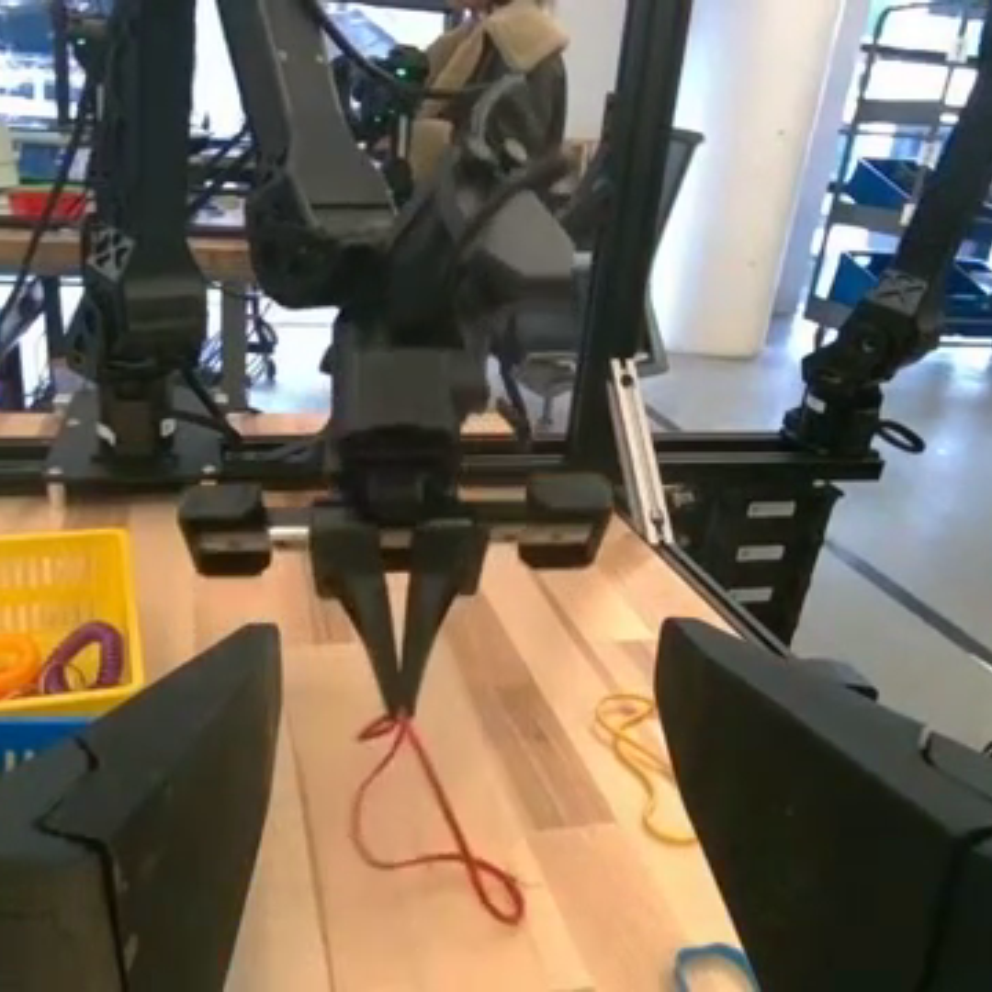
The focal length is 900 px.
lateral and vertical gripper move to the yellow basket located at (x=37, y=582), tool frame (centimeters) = 20.1 to the left; 14.2 down
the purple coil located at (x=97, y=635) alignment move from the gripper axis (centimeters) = 15.3 to the left; 14.6 down
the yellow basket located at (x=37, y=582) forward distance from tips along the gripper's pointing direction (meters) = 0.327
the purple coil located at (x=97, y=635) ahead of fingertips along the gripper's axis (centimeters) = 27.7
